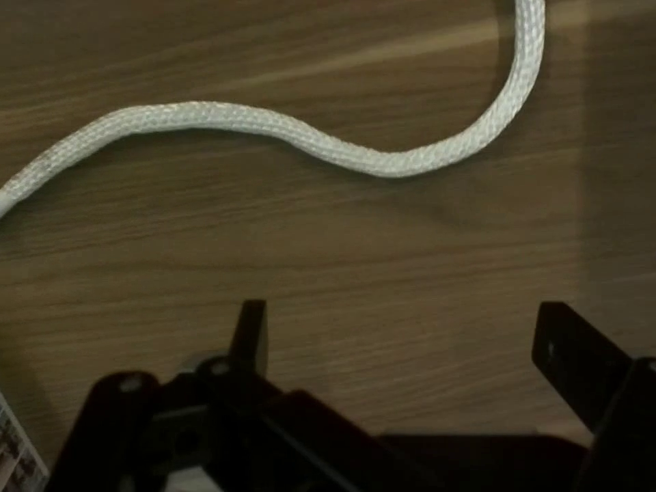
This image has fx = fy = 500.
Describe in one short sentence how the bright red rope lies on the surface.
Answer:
The rope is white, not red, and it lies in a wavy curve.
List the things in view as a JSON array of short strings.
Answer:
["braided cord", "wood-grain surface", "black gripper", "partly visible printed item"]
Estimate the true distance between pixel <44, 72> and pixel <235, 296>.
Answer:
6.5 inches
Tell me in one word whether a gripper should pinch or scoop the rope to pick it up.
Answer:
Pinch
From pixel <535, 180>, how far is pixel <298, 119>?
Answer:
5.5 inches
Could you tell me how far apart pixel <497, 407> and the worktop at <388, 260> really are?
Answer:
5.5 inches
